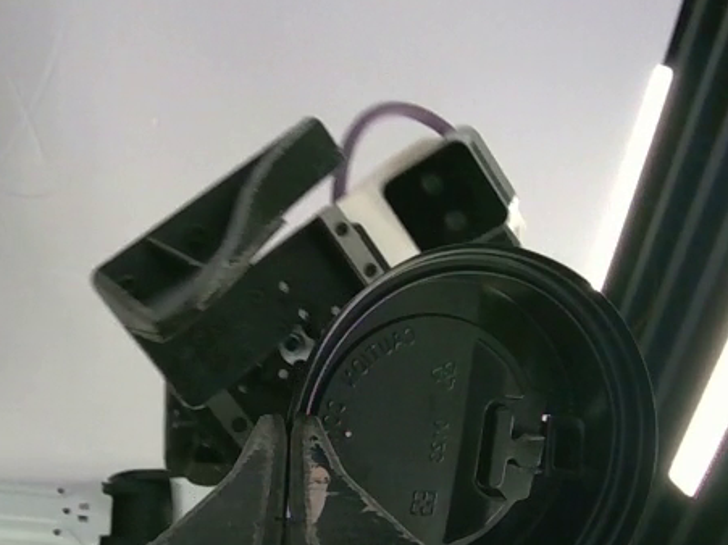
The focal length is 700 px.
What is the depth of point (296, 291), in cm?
27.9
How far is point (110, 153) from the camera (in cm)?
73.2
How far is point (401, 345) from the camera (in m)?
0.159
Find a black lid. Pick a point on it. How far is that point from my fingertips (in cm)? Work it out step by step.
Where the fingertips would meet: pixel (287, 420), depth ≈ 14.9 cm
Black lid: pixel (478, 387), depth ≈ 16.5 cm
Ahead = object depth − fingertip depth = 16.5 − 14.9 = 1.6 cm
Right of the fingertips ≈ 4.5 cm
Down from the fingertips ≈ -0.6 cm
Total distance = √(ahead² + right² + down²) = √(1.6² + 4.5² + (-0.6)²) = 4.8 cm
